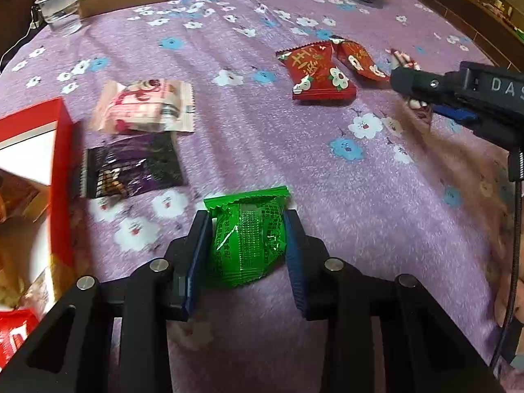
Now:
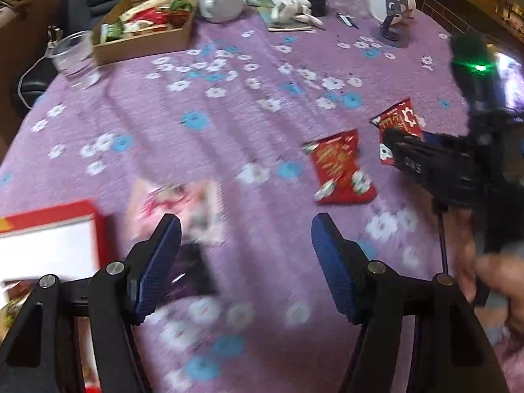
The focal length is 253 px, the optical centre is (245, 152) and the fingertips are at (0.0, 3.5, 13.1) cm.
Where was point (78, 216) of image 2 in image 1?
[46, 123]
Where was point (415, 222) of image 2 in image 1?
[400, 130]
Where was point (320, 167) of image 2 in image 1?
[296, 68]
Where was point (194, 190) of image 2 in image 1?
[165, 83]
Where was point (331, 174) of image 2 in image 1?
[307, 70]
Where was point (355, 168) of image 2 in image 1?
[331, 64]
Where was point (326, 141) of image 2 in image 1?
[300, 49]
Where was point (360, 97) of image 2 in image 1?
[334, 33]
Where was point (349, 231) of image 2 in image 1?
[331, 129]
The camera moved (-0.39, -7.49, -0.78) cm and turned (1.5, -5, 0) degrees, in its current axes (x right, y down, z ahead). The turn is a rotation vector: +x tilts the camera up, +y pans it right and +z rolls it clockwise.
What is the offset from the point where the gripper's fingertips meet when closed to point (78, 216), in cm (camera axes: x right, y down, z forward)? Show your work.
In image 1: (46, 123)
Lens distortion: too large to triangulate
Estimated depth ≈ 17.5 cm
Right of the camera ≈ -14.2 cm
Down from the camera ≈ 5.4 cm
Offset = (right, down, depth) - fingertips = (-14.2, 5.4, 17.5) - (0.0, 3.5, 13.1) = (-14.2, 1.9, 4.4) cm
Between the fingers? no
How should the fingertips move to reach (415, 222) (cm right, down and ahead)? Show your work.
In image 1: (400, 130)
Lens distortion: too large to triangulate
Estimated depth ≈ 17.7 cm
Right of the camera ≈ 14.7 cm
Down from the camera ≈ 6.1 cm
Offset = (right, down, depth) - fingertips = (14.7, 6.1, 17.7) - (0.0, 3.5, 13.1) = (14.7, 2.6, 4.6) cm
Between the fingers? no
